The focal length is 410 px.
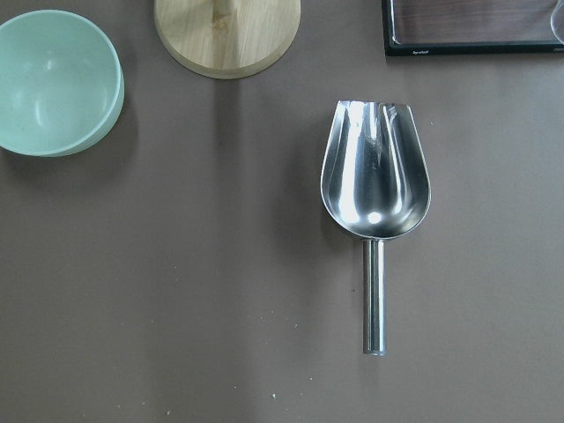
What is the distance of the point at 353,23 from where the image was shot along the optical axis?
1.398 ft

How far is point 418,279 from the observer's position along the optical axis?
389mm

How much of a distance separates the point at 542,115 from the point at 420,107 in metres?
0.124

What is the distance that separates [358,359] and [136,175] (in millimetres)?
277

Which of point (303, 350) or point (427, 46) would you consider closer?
point (303, 350)

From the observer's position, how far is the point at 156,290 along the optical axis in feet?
1.269

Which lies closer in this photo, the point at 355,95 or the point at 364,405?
the point at 364,405

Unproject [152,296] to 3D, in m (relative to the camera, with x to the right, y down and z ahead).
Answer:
(-0.123, 0.082, 0.386)

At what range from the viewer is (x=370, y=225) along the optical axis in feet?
1.205

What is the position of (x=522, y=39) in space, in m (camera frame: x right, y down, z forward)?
(0.245, -0.175, 0.416)

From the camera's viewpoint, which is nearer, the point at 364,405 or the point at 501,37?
the point at 364,405

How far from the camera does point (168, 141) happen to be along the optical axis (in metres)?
0.406

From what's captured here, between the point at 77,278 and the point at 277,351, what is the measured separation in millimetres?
201

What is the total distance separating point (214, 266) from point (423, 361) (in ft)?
0.705

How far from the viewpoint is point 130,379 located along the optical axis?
37.5 centimetres

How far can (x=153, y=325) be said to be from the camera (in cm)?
38.2

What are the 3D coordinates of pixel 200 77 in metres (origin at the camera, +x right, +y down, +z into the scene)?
(-0.084, -0.135, 0.416)

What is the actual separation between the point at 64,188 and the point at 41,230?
1.80 inches

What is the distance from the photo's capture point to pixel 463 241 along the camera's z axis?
15.53 inches

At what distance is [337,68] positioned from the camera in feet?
1.375

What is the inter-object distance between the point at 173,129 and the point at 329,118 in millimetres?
157
